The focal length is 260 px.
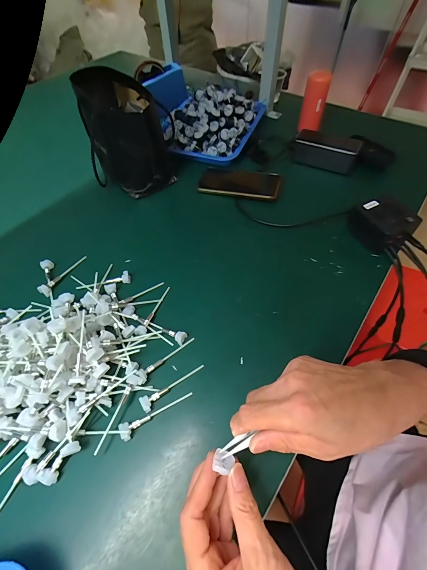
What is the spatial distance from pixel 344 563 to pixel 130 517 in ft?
0.88

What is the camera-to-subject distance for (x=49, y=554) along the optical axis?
0.813 ft

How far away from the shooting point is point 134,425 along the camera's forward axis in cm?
29.9

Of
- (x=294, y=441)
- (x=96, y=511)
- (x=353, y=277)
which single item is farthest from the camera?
(x=353, y=277)

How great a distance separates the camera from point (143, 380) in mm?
321

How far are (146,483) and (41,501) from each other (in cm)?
10.8

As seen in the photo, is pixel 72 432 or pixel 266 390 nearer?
pixel 266 390

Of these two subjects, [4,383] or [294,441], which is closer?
[294,441]

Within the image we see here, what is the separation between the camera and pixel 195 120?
580 mm

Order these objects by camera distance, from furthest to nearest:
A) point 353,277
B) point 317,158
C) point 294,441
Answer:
point 317,158 → point 353,277 → point 294,441

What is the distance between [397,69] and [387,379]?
2.50 metres

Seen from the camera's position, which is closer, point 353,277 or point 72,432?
point 72,432

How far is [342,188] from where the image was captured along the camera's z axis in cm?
62.0

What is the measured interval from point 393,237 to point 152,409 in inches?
17.36

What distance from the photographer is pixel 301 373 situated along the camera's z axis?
0.704ft

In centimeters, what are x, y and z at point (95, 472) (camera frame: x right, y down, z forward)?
(-12.9, 20.4, 28.3)

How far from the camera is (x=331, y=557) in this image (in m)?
0.34

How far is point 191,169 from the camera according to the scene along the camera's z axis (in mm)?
584

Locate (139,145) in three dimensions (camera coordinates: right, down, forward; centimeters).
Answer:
(-12.7, -23.9, 44.5)

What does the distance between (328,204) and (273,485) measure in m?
0.64

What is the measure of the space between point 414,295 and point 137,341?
74.0 cm

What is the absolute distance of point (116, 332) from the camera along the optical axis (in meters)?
0.36

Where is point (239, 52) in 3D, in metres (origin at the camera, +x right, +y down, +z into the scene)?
(0.181, -1.613, 1.805)
